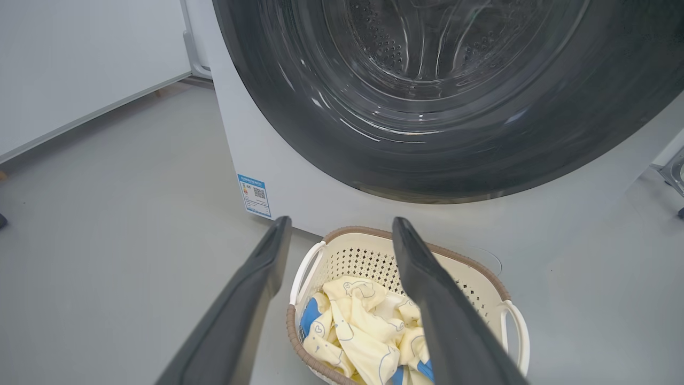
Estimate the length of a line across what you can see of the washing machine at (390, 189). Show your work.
Physical size ≈ 61.1 cm
Opposite edges: (240, 189), (626, 189)
Size in the image = 626 - 240 = 386 px
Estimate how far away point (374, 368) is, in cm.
34.0
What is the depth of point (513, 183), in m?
0.301
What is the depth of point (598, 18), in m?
0.214
